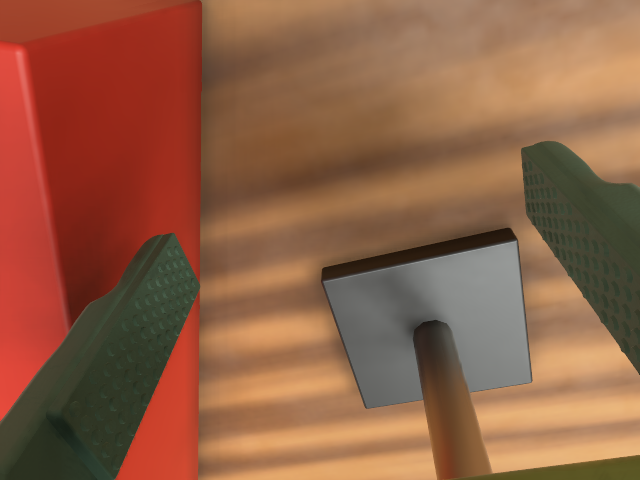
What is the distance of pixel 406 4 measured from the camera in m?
0.214

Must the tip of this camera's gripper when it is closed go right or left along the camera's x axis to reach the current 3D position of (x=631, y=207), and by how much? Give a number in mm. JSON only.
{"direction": "right", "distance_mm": 53}

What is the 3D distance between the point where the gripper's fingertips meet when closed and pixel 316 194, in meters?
0.119

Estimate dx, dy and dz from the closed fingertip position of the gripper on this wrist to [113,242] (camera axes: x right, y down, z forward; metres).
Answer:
(-0.075, 0.006, 0.010)

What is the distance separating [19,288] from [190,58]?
0.126 metres

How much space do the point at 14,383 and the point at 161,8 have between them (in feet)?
0.444

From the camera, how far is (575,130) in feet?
0.783

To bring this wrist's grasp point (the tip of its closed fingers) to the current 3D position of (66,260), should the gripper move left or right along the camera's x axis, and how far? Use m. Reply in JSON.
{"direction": "left", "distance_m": 0.075}

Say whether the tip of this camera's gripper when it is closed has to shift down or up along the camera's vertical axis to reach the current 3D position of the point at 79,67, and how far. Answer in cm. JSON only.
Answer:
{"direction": "up", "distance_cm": 3.8}

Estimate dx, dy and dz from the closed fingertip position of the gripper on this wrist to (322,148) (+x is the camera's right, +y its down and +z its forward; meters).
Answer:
(-0.006, -0.043, 0.104)

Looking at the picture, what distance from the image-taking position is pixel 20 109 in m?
0.103

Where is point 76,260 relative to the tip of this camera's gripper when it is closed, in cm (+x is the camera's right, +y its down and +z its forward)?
(-7.5, 1.0, -1.4)

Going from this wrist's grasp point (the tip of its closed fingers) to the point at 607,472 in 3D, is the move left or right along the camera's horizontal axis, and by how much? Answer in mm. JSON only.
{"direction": "right", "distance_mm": 17}

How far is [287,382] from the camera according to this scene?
336mm

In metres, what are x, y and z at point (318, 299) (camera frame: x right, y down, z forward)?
(-0.001, 0.037, 0.299)

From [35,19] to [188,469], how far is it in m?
0.315

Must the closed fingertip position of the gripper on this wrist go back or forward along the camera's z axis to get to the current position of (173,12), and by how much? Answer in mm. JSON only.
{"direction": "forward", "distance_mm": 35}

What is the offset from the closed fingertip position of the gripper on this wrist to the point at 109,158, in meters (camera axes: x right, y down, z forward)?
(-0.071, -0.020, -0.002)

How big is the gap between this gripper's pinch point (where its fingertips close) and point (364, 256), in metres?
0.138

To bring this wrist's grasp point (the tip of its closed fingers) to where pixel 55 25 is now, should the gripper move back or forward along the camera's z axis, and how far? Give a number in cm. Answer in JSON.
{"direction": "back", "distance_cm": 2.7}
